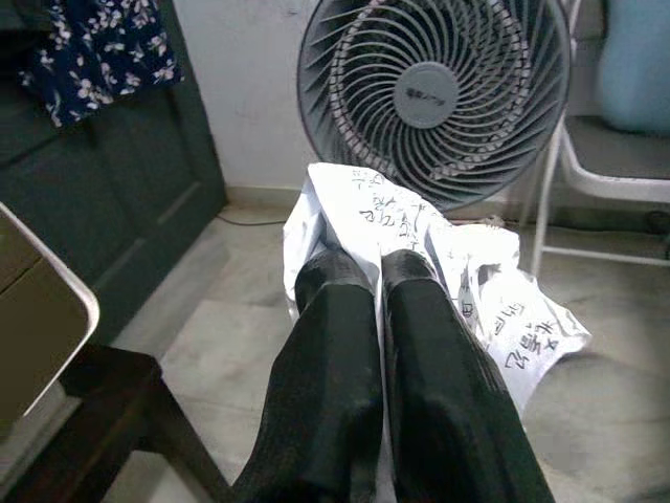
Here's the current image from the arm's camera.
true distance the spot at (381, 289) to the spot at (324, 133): 38.3 centimeters
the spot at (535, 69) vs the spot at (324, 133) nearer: the spot at (535, 69)
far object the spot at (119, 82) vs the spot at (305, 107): the spot at (119, 82)
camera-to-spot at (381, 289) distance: 8.7 centimeters
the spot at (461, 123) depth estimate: 41.4 centimeters
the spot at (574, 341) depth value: 10.7 centimeters
